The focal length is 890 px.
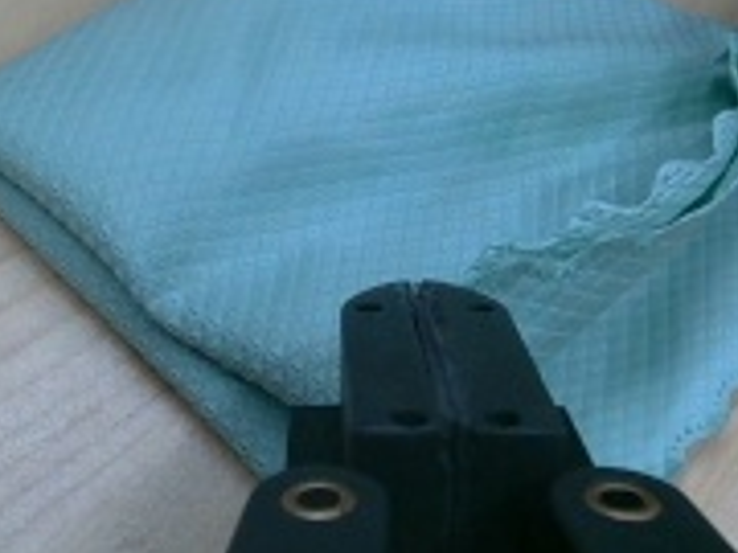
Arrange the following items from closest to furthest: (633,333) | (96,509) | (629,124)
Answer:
(96,509) → (633,333) → (629,124)

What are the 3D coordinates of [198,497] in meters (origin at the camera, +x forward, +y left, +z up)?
(0.123, 0.024, -0.031)

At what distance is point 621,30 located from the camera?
0.590ft

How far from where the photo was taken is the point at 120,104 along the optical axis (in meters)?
0.14

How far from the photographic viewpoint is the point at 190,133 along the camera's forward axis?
0.13 metres

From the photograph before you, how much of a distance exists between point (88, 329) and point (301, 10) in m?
0.07

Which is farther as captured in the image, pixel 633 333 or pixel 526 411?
pixel 633 333

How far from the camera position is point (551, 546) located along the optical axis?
6.9cm

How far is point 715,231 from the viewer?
164 millimetres

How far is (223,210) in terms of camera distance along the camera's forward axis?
0.413ft

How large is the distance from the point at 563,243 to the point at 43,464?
0.264ft

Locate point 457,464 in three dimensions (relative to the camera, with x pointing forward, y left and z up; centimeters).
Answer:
(7.8, -0.8, -1.7)

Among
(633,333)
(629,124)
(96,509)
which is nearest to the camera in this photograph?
(96,509)

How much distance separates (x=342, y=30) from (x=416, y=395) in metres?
0.10

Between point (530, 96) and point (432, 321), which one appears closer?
point (432, 321)

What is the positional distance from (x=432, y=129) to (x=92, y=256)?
6.1 centimetres

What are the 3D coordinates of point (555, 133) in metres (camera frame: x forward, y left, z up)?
(0.160, -0.033, 0.025)

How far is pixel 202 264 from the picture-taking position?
121 mm

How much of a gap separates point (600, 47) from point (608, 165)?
2.9 cm

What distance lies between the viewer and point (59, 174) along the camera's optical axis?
4.85 inches

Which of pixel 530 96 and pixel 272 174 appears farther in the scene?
pixel 530 96

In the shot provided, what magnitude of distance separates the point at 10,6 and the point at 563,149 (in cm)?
10.7

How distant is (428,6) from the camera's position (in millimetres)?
176
